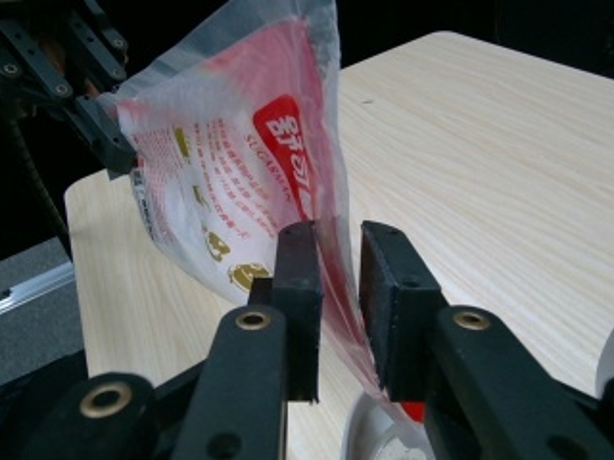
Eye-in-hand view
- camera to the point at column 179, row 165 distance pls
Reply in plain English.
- In camera coordinates, the point at column 179, row 165 has a depth of 18.6 centimetres.
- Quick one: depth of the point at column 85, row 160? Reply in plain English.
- In this image, the depth of the point at column 85, row 160 is roughly 117.0 centimetres.
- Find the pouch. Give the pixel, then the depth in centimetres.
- column 233, row 163, 15.7 centimetres
